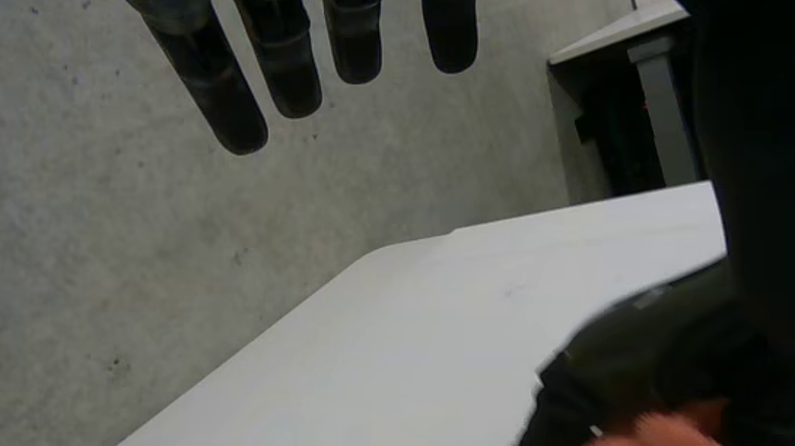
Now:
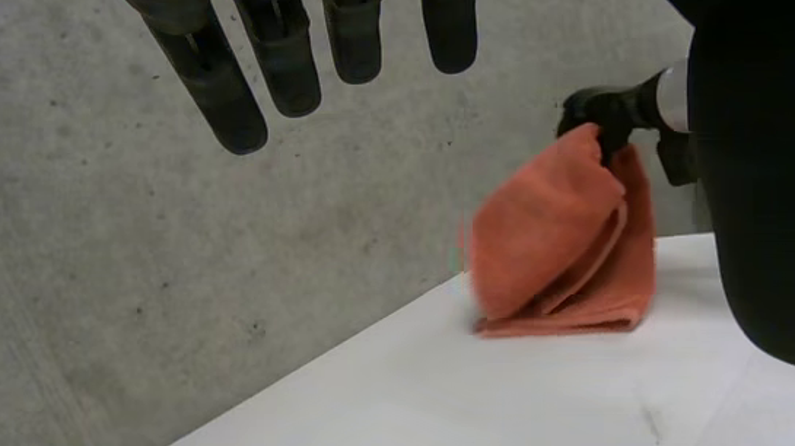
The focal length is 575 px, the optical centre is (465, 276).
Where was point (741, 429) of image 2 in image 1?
hidden
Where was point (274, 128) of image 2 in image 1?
[108, 137]
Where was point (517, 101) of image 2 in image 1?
[381, 86]
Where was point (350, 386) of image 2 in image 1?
[237, 413]
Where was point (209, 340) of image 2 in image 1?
[60, 387]
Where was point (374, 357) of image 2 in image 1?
[259, 376]
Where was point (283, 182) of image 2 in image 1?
[128, 197]
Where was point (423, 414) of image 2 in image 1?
[320, 433]
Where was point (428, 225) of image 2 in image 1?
[302, 225]
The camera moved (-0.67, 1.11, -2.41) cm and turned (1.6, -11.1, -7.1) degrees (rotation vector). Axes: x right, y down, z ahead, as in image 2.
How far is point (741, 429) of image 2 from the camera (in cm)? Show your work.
Same point in image 1: hidden, so can't triangulate
Estimated depth ≈ 35.2 cm
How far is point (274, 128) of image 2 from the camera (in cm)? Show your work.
Same point in image 1: (108, 137)
Lens distortion: small
Corrected for the turn = (108, 137) rotated by (-1.6, 11.1, 7.1) degrees = (265, 133)
Disparity in x = 265 − 274 = -9 px, too small to triangulate
Estimated depth ≈ 74.8 cm
